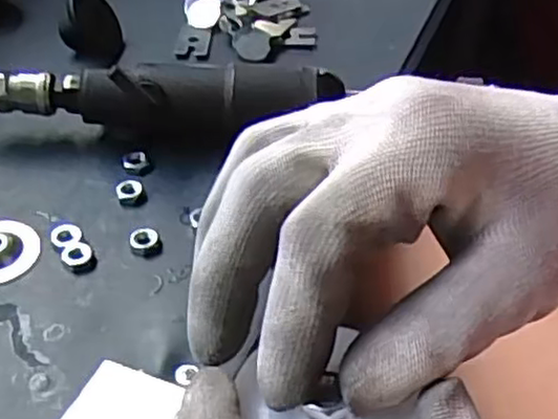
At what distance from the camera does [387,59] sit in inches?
19.55

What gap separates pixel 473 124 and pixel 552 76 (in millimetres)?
922

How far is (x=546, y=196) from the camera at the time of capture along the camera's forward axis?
186 millimetres

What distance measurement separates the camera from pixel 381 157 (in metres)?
0.18

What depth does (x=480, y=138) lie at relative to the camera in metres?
0.18

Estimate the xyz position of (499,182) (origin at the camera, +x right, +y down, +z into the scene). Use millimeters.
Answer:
(55, -7, 182)

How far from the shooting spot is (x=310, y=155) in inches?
7.49

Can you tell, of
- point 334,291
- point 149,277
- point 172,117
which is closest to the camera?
point 334,291

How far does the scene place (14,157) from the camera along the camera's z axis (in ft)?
1.34

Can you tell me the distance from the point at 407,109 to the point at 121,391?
6.90 inches

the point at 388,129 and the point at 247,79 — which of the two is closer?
the point at 388,129

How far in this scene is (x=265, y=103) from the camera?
39.9cm

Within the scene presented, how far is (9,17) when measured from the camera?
511 mm

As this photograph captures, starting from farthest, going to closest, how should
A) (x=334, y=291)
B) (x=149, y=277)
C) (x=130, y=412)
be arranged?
(x=149, y=277)
(x=130, y=412)
(x=334, y=291)

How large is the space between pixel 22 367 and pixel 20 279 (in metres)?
0.05

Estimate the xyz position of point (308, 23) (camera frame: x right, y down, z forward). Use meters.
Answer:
(0.021, -0.129, 0.511)

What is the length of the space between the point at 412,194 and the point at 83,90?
0.26m

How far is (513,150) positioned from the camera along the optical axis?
183 mm

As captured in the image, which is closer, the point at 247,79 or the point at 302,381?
the point at 302,381

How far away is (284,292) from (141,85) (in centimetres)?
23.2

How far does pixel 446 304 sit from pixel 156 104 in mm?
243

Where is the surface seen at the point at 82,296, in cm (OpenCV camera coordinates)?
(-8.8, 4.0, 33.3)
